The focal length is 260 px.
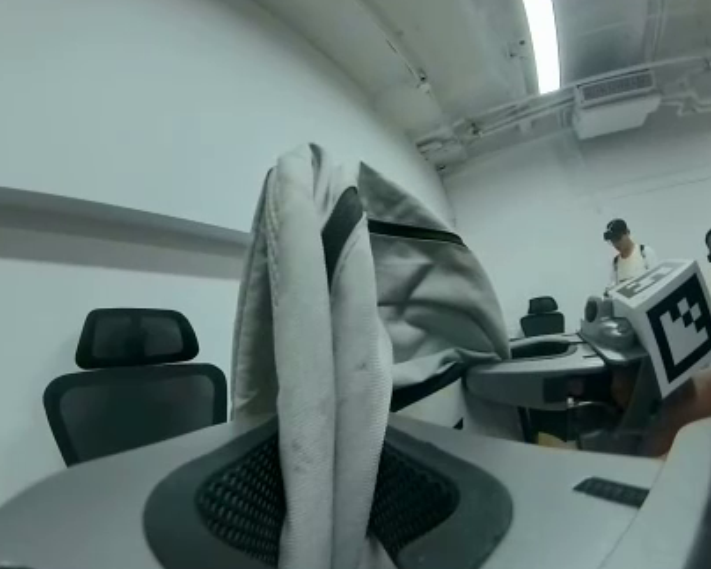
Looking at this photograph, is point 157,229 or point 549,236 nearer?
point 157,229

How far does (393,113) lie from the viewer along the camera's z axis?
2.198m

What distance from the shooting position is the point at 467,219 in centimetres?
308.6

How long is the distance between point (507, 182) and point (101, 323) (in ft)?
11.674

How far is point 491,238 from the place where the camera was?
9.520ft

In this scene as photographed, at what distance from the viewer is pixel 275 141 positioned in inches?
42.29

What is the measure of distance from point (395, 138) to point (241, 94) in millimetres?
1600

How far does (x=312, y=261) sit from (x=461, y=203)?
11.304 feet

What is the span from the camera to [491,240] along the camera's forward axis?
2.900 meters

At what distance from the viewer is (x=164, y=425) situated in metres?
0.584

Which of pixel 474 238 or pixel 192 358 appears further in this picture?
pixel 474 238

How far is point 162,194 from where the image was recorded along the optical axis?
64.9 cm

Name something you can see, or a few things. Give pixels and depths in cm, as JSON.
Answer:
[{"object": "bag", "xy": [322, 414], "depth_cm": 7.8}, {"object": "chair", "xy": [131, 381], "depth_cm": 54.2}]

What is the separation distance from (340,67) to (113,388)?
230.3cm

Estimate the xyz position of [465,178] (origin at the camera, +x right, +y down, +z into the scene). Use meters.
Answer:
(1.376, -1.288, 3.101)

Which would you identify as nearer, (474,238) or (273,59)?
(273,59)

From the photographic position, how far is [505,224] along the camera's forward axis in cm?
280.3

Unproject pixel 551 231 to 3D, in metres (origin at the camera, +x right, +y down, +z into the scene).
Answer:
(2.078, -0.546, 2.521)
